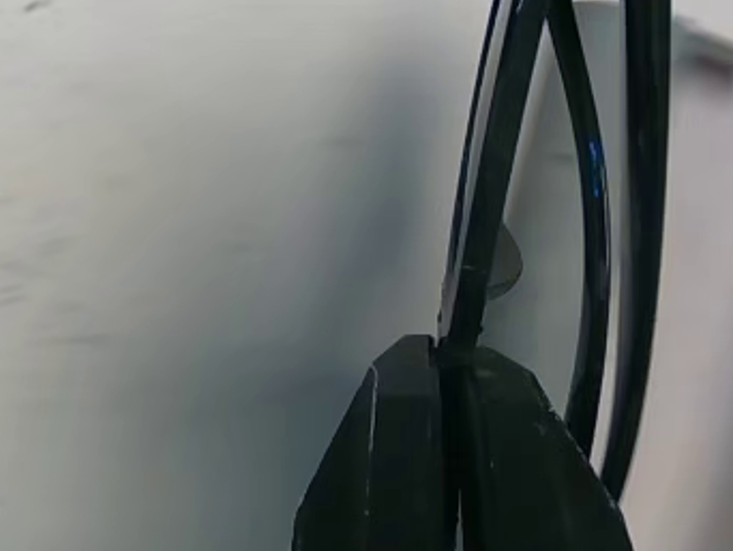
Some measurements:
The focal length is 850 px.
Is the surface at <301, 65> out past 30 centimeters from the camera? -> no
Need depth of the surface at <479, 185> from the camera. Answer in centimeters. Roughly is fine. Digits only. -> 12
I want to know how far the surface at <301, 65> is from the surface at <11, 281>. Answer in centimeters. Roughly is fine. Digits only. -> 7
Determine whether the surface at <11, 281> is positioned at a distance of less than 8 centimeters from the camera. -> no
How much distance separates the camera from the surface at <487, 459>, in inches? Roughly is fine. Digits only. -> 4
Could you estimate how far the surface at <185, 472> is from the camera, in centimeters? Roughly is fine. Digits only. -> 19
